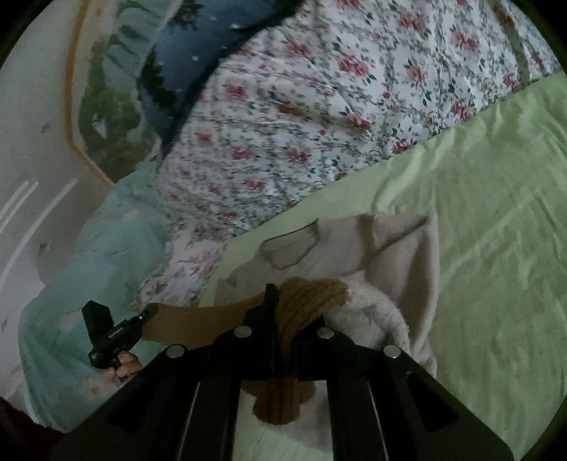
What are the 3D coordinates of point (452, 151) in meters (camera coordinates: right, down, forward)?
(0.258, -0.124, 0.235)

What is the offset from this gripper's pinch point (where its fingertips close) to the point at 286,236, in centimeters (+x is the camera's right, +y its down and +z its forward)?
(1.2, -3.4, 32.5)

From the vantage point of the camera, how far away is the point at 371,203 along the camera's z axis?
32.5 cm

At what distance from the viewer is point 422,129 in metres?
0.282

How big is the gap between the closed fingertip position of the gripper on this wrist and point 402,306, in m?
0.153

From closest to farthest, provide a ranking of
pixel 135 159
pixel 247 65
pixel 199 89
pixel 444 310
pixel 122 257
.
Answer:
pixel 444 310 < pixel 247 65 < pixel 199 89 < pixel 122 257 < pixel 135 159

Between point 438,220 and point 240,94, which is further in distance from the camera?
point 240,94

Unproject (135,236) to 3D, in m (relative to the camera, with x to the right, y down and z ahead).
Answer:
(-0.503, 0.004, 0.650)

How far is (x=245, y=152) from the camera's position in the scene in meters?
0.427

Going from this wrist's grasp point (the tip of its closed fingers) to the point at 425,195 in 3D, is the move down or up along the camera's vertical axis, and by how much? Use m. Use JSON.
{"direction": "up", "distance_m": 0.091}

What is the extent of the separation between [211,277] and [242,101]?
50.4 centimetres

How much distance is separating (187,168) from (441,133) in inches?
22.92

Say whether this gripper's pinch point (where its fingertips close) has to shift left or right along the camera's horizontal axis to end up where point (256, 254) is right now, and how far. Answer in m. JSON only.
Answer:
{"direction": "left", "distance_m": 0.055}

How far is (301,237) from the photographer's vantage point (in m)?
0.415

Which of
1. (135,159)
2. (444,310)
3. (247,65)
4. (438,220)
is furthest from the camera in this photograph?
(135,159)

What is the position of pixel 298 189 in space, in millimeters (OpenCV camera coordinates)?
(40, -100, 471)

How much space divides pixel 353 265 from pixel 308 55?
34.0 centimetres

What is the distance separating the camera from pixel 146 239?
2.229 feet

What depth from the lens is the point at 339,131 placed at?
34.0 centimetres

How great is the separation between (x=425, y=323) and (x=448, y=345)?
35mm

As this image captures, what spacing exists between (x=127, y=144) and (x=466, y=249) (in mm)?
1303

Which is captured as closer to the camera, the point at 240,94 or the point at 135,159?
the point at 240,94

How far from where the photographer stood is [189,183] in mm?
566

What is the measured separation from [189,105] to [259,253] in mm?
375

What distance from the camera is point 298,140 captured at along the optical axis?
0.385m

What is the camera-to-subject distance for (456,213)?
198 mm

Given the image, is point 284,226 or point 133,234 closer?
point 284,226
